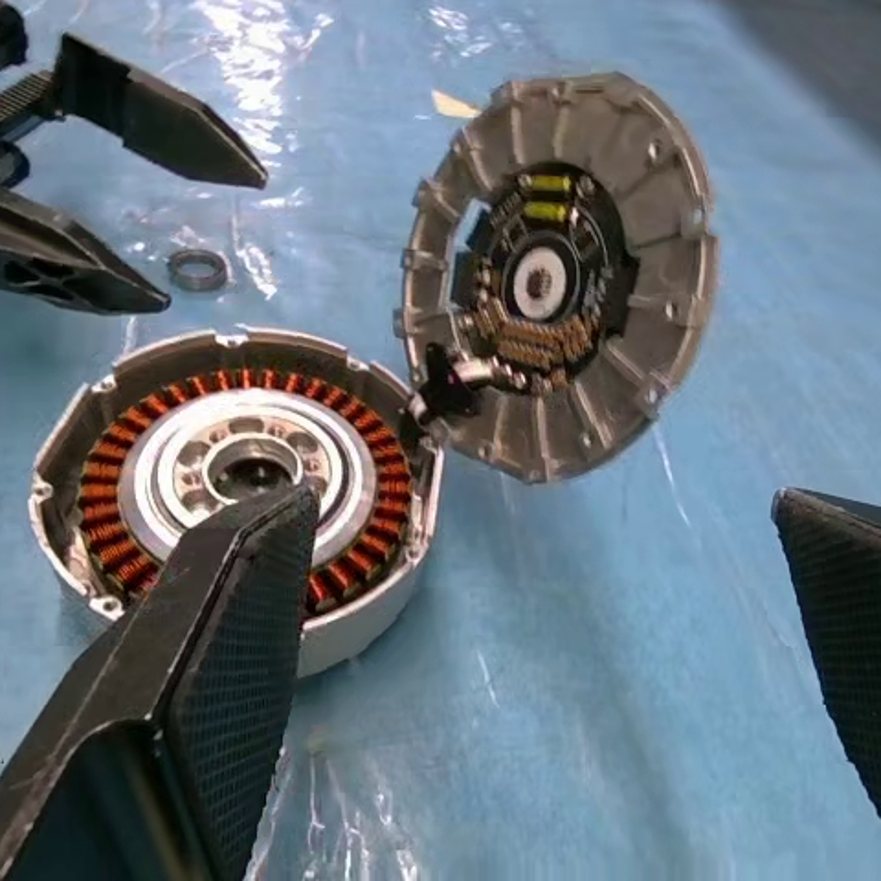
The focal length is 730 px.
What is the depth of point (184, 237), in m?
0.28
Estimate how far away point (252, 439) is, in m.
0.18
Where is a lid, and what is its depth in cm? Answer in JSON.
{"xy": [553, 325], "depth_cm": 16.9}
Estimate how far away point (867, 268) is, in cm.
35.0
